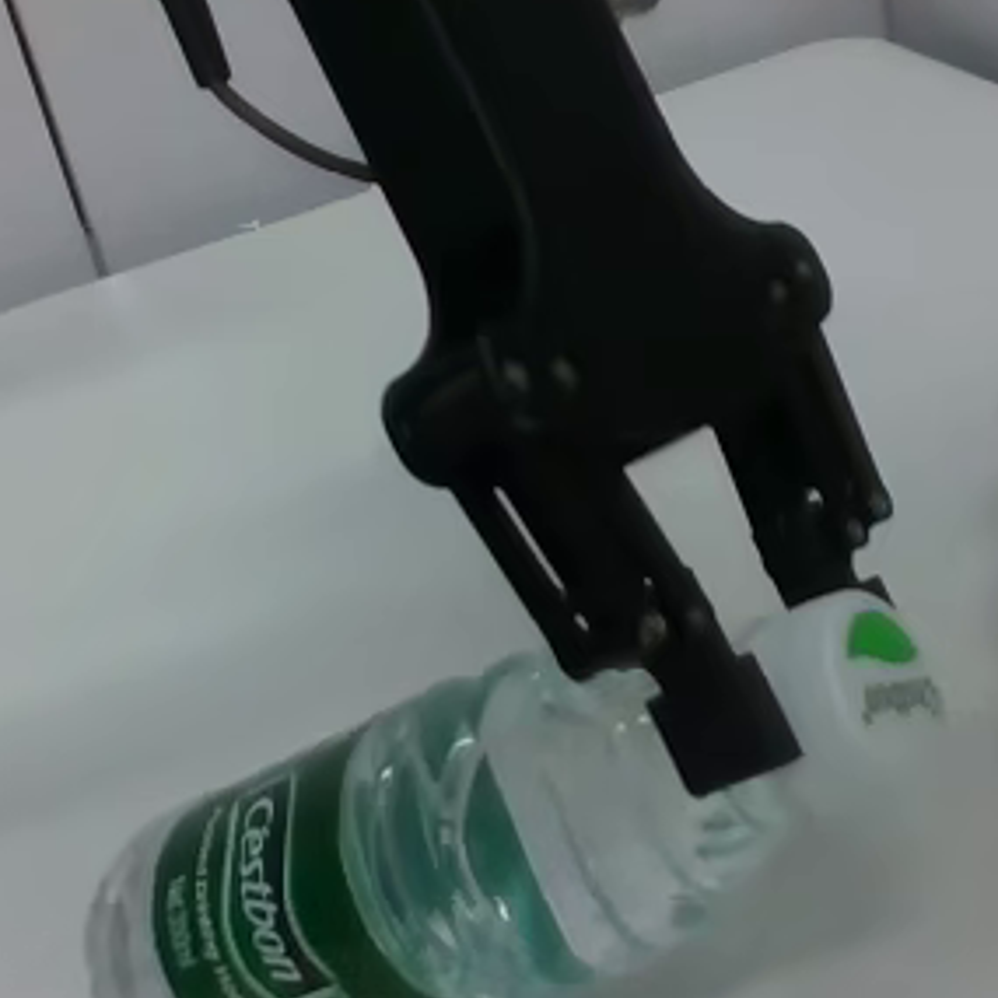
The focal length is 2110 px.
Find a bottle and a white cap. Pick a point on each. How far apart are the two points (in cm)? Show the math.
Bottle: pixel (495, 849), depth ~ 36.4 cm
White cap: pixel (845, 670), depth ~ 35.2 cm
Difference in the image plane ~ 6.6 cm
Depth difference = 36.4 - 35.2 = 1.2 cm
Distance = sqrt(difference in the image plane**2 + depth difference**2) = sqrt(6.6**2 + 1.2**2) = 6.7 cm
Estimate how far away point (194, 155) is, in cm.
88.2
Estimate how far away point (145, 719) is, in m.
0.570
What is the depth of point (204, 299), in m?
0.826
